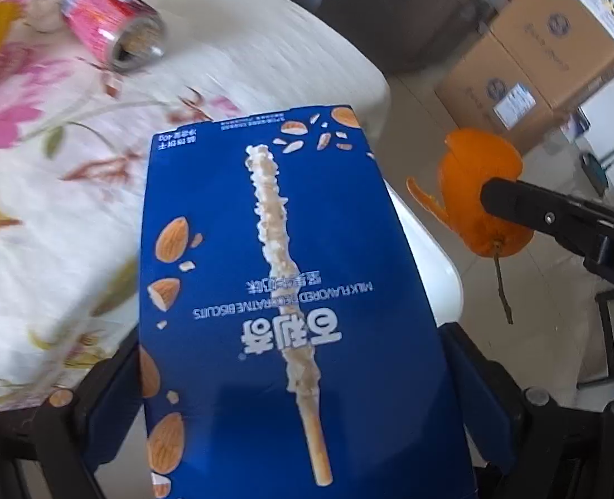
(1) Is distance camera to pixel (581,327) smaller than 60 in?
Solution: yep
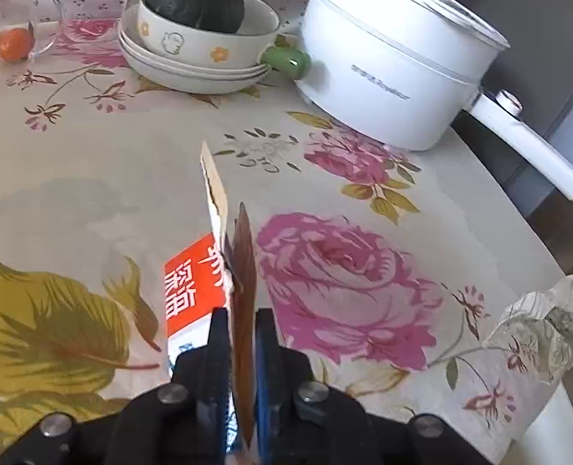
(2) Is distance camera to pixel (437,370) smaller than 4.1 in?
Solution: nope
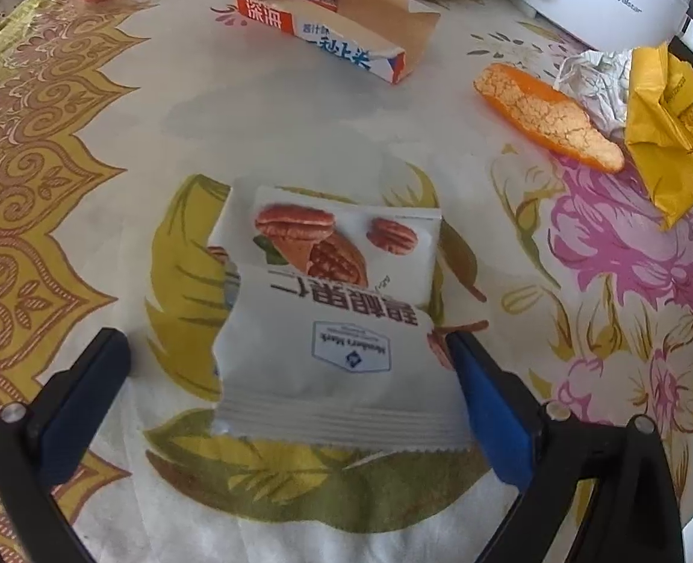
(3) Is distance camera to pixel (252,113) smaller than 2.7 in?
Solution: nope
